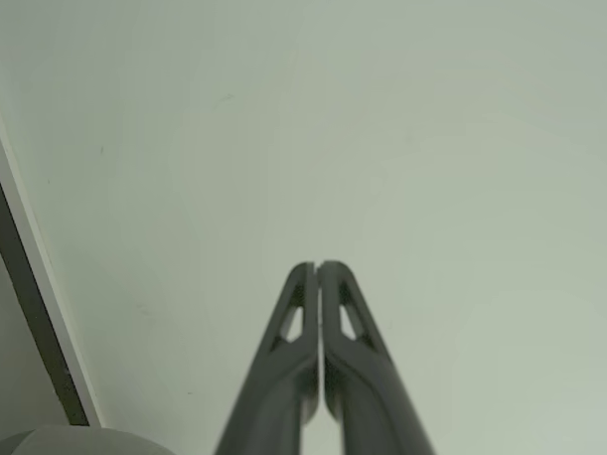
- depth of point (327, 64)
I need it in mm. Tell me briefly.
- Looks like 603 millimeters.
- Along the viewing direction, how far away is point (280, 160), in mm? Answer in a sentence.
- It's roughly 670 millimeters from the lens.
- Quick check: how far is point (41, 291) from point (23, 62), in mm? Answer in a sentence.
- They're about 364 millimeters apart.
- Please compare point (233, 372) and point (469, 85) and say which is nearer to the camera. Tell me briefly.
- Point (469, 85), it seems.
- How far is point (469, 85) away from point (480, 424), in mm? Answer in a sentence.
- They're about 658 millimeters apart.
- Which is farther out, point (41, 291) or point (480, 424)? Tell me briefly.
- Point (480, 424), I'd say.
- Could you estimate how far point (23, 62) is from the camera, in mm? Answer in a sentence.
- It's roughly 614 millimeters from the lens.
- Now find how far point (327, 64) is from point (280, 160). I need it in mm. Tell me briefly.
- About 142 millimeters.
